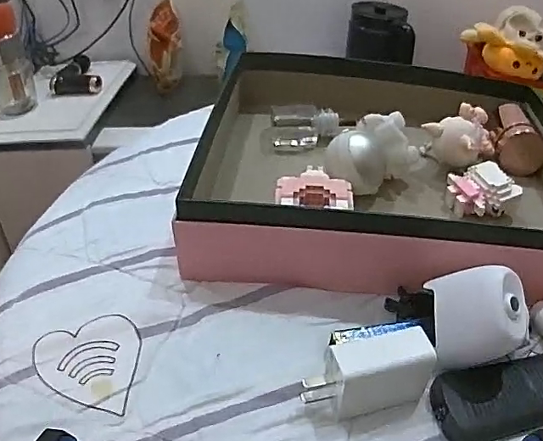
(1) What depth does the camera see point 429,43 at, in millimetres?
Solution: 1242 millimetres.
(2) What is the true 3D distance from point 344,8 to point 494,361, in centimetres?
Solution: 112 centimetres.
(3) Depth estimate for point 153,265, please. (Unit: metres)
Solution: 0.33 metres.
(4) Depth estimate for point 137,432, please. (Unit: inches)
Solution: 9 inches.
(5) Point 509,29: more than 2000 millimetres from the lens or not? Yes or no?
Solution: No.
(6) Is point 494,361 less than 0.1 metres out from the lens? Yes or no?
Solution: No.
